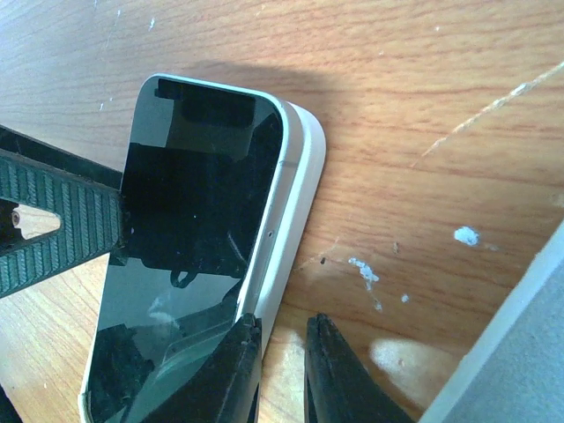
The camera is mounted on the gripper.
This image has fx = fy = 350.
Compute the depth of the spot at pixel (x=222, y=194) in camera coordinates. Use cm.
about 9.5 cm
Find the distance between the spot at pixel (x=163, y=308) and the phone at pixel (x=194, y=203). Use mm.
about 37 mm
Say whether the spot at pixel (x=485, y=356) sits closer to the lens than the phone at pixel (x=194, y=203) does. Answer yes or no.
yes
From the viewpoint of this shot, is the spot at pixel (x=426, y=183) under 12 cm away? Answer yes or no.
yes
